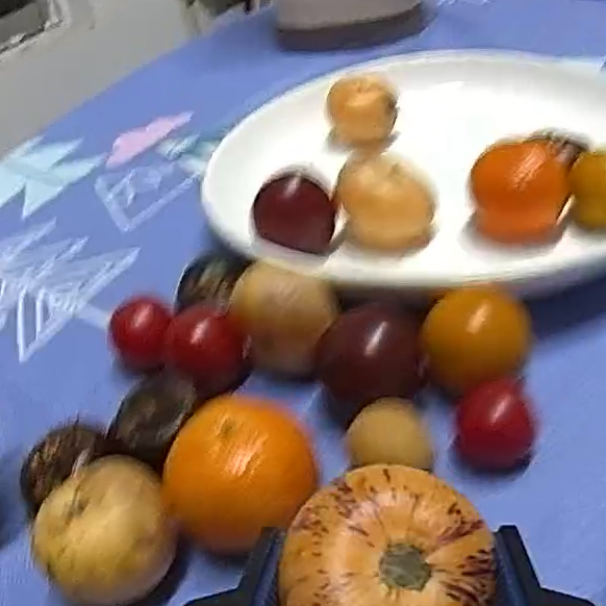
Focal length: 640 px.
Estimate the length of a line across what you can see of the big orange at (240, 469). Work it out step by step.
Physical size ≈ 4.6 cm
Endpoints: (179, 522), (296, 422)
Size in the image = √((296 - 179)² + (522 - 422)²) = 154 px
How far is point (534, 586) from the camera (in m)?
0.095
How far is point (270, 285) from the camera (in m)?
0.224
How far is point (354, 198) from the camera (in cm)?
27.5
